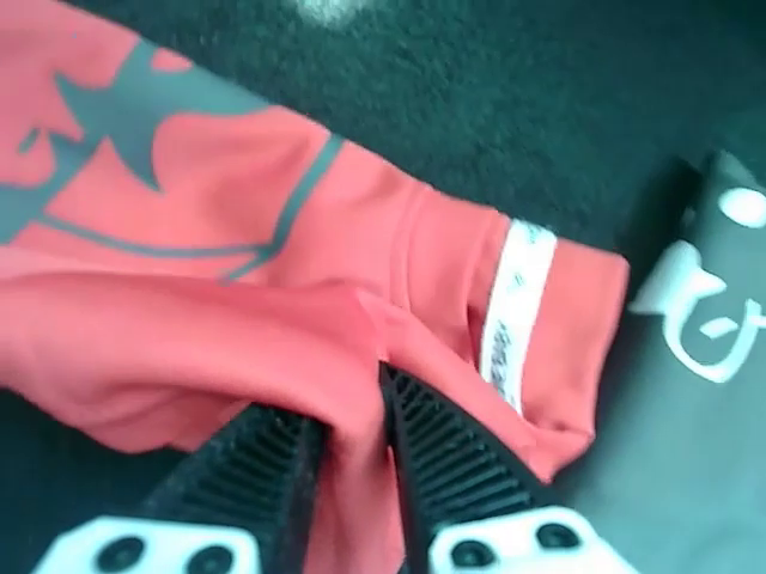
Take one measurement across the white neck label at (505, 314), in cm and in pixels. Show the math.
Real size ≈ 1.3 cm
Edges: (487, 311), (535, 321)
Size in the image = √((535 - 487)² + (321 - 311)²) = 49 px
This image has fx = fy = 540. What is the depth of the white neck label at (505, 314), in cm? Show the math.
Distance from the camera = focal length · real size / size in the image = 540 · 1.3 / 49 = 14.3 cm
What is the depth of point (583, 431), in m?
0.15
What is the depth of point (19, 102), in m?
0.13
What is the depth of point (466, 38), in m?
0.15
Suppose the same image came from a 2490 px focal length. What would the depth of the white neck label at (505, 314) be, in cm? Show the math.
Distance from the camera = focal length · real size / size in the image = 2490 · 1.3 / 49 = 66.1 cm
